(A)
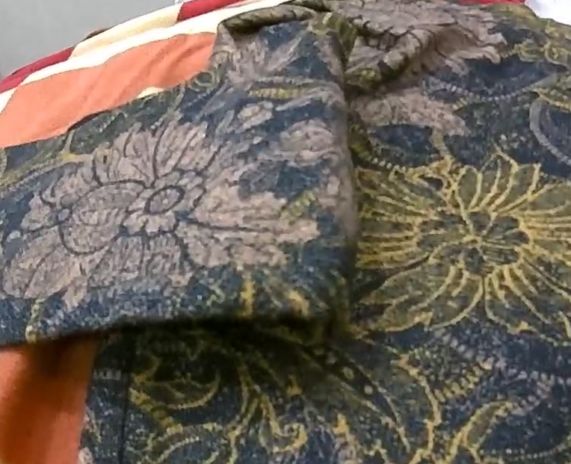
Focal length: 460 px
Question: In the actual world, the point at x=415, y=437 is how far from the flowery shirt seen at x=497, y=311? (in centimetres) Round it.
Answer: 5 centimetres

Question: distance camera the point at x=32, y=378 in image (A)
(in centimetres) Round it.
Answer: 12 centimetres

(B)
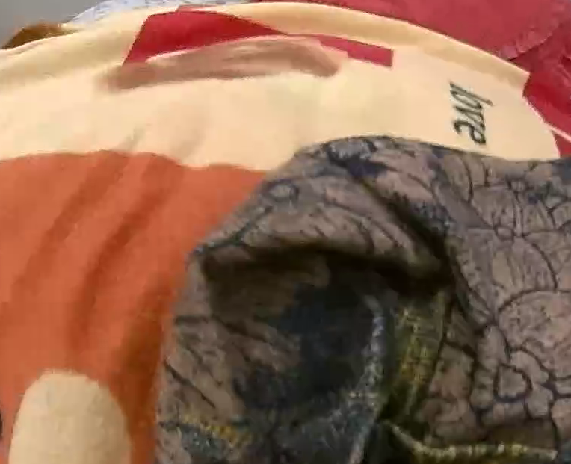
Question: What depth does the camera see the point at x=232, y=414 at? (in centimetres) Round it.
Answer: 9 centimetres

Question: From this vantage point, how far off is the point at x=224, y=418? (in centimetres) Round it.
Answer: 9 centimetres

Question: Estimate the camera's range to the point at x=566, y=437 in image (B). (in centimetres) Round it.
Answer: 9 centimetres

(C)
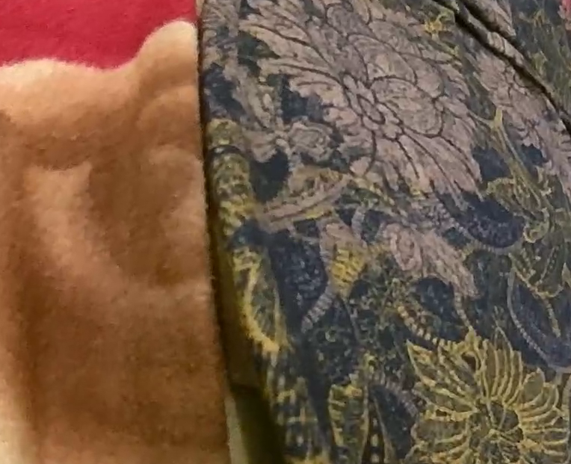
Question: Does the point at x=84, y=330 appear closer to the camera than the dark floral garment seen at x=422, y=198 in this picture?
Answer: yes

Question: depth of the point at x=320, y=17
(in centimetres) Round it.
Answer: 18 centimetres

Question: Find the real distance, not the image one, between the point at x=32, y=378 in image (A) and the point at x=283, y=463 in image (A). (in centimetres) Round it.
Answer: 8 centimetres

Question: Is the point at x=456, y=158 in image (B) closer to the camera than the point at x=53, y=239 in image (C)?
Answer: no

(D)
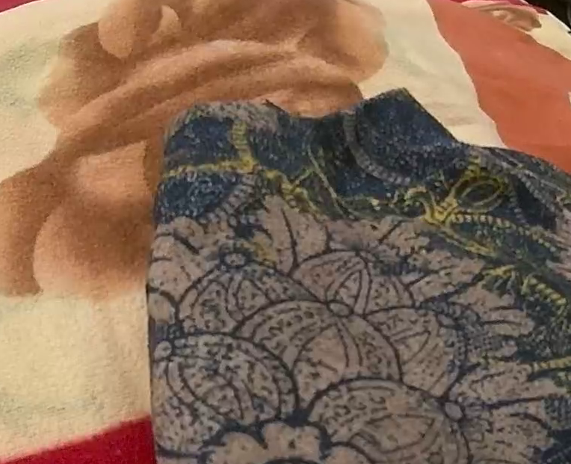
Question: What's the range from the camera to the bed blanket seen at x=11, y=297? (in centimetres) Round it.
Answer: 13 centimetres

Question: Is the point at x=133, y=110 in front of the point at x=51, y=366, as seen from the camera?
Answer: no

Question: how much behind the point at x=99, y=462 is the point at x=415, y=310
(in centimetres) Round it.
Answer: 2 centimetres

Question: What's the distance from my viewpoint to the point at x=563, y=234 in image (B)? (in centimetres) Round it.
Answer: 12 centimetres

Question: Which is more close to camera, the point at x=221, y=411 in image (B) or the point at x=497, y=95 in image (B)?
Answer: the point at x=221, y=411 in image (B)

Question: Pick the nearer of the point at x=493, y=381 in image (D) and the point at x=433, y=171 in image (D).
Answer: the point at x=493, y=381 in image (D)

